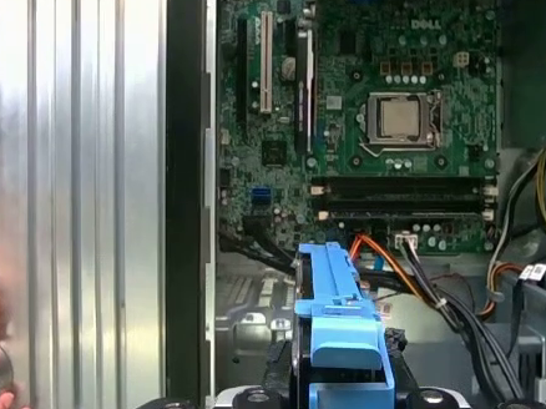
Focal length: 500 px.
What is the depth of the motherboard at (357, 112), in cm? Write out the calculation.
Physical size ≈ 20.3 cm
Endpoints: (356, 232), (359, 0)
Size in the image = √((359 − 356)² + (232 − 0)²) = 232 px
Depth = focal length × physical size / size in the image = 500 × 20.3 / 232 = 43.8 cm
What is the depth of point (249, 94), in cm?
42.7
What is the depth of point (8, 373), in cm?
44.4
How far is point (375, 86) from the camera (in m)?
0.432
